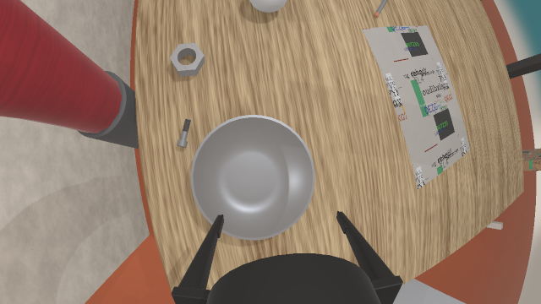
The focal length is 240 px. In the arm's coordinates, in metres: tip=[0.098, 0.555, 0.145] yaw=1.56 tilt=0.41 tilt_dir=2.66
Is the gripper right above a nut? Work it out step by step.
Nut: at (186, 51)
Spot straight below the gripper: (255, 196)
Gap right in the image ≈ -0.091 m
Gap up in the image ≈ 0.188 m
Image right, in the arm's axes = (cos(yaw), sin(yaw)) = (cos(1.56), sin(1.56)) = (0.011, 1.000)
Image up, in the arm's axes = (-sin(yaw), cos(yaw)) = (-1.000, 0.011)
Move = gap right * image right + gap up * image up = -0.091 * (0.011, 1.000) + 0.188 * (-1.000, 0.011) = (-0.189, -0.089) m
New position = tip + move = (0.098, 0.555) + (-0.189, -0.089) = (-0.091, 0.466) m
Length of the move = sqrt((-0.189)^2 + (-0.089)^2) = 0.209 m
Lined up (within 0.02 m)? 0.209 >= 0.02, so no
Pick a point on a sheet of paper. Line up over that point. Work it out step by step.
Sheet of paper: at (420, 97)
Spot straight below the gripper: (255, 196)
Gap right in the image ≈ 0.307 m
Gap up in the image ≈ 0.156 m
Image right, in the arm's axes = (cos(yaw), sin(yaw)) = (cos(1.56), sin(1.56)) = (0.011, 1.000)
Image up, in the arm's axes = (-sin(yaw), cos(yaw)) = (-1.000, 0.011)
Move = gap right * image right + gap up * image up = 0.307 * (0.011, 1.000) + 0.156 * (-1.000, 0.011) = (-0.153, 0.309) m
New position = tip + move = (0.098, 0.555) + (-0.153, 0.309) = (-0.055, 0.864) m
Length of the move = sqrt((-0.153)^2 + 0.309^2) = 0.345 m
Lined up before moving (within 0.02 m)? 0.345 >= 0.02, so no
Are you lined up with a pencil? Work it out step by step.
Pencil: at (379, 8)
Spot straight below the gripper: (255, 196)
Gap right in the image ≈ 0.234 m
Gap up in the image ≈ 0.326 m
Image right, in the arm's axes = (cos(yaw), sin(yaw)) = (cos(1.56), sin(1.56)) = (0.011, 1.000)
Image up, in the arm's axes = (-sin(yaw), cos(yaw)) = (-1.000, 0.011)
Move = gap right * image right + gap up * image up = 0.234 * (0.011, 1.000) + 0.326 * (-1.000, 0.011) = (-0.323, 0.238) m
New position = tip + move = (0.098, 0.555) + (-0.323, 0.238) = (-0.225, 0.793) m
Length of the move = sqrt((-0.323)^2 + 0.238^2) = 0.401 m
Lined up (within 0.02 m)? 0.401 >= 0.02, so no
